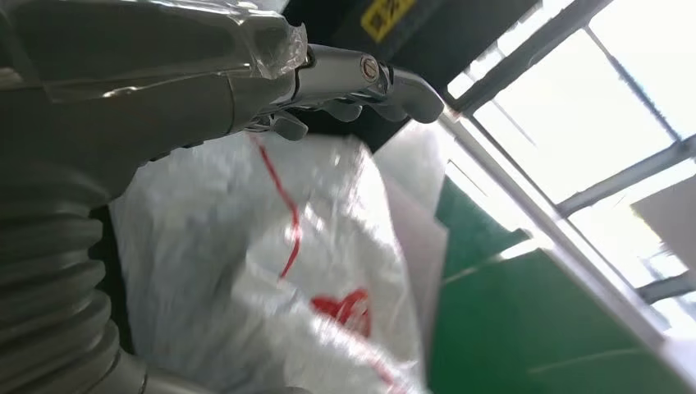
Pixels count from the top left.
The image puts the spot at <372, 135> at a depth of 35 cm.
